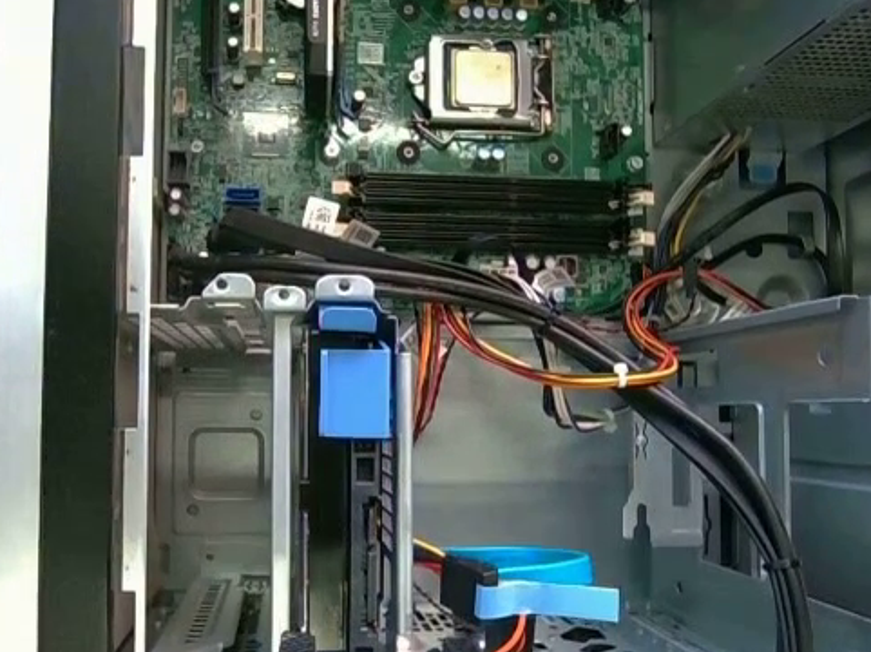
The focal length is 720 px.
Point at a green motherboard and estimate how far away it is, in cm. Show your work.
Position in the image: (239, 125)
Opposite edges: (169, 95), (643, 95)
Size in pixels = 643 - 169 = 474 px
Actual size ~ 24.3 cm
Distance = focal length * actual size / size in pixels = 720 * 24.3 / 474 = 36.9 cm
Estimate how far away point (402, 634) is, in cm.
21.9
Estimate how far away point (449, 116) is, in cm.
35.7
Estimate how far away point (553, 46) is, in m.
0.37
